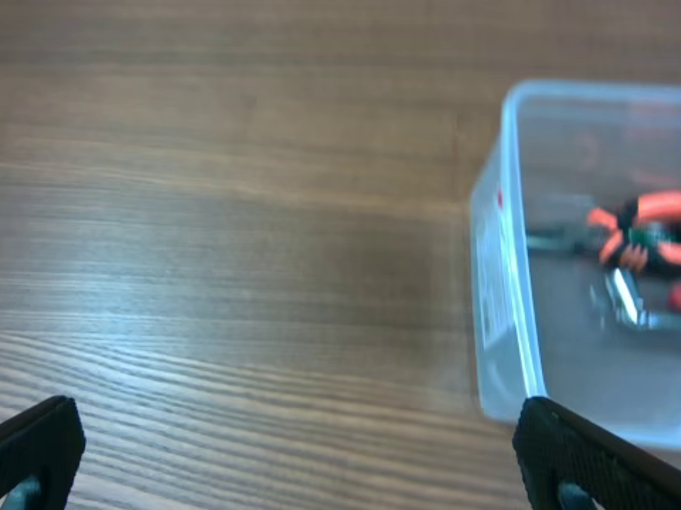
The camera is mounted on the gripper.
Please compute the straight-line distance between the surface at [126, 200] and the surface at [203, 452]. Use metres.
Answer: 0.188m.
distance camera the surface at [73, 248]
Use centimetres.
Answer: 31.4cm.
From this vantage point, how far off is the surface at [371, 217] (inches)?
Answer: 13.2in.
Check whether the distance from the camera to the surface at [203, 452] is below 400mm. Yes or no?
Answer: Yes.
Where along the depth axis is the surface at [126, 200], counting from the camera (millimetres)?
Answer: 332mm.
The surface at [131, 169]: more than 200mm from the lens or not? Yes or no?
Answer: Yes.
